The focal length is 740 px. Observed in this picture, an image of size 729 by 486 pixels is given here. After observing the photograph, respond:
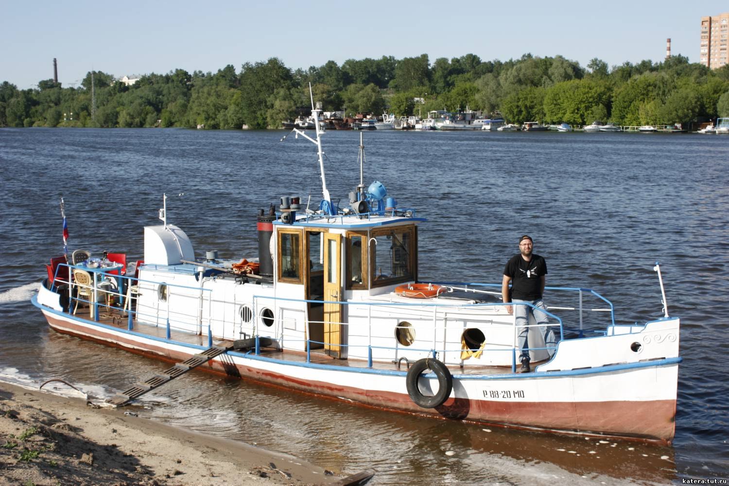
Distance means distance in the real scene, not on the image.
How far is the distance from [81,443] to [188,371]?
216 inches

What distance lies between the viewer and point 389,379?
13.3 m

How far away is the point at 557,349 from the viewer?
39.7 ft

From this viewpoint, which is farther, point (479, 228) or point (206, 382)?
point (479, 228)

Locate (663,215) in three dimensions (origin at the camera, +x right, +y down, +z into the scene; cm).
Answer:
(1566, -144, 3859)

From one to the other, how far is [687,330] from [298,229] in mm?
11123

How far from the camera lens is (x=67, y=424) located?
1118cm

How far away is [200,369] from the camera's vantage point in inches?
643

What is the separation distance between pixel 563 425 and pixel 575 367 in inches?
46.6

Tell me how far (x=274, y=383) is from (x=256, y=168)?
50.3 m

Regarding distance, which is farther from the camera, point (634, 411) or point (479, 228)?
point (479, 228)

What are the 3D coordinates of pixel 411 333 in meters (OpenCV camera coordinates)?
(0.87, 1.68, 13.63)

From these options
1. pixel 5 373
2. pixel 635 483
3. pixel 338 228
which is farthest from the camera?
pixel 5 373

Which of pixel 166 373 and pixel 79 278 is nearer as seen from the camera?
pixel 166 373

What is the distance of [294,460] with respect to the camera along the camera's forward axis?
11625 mm

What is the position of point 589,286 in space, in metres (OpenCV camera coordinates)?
(7.27, 1.42, 23.81)

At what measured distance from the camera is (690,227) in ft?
115

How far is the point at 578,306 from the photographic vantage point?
830 inches

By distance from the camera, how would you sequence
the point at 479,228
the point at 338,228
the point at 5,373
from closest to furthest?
the point at 338,228
the point at 5,373
the point at 479,228

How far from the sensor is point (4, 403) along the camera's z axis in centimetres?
1155

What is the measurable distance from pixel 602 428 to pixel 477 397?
6.92 ft

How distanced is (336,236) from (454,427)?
4.08 meters

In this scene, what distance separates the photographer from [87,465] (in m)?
8.95
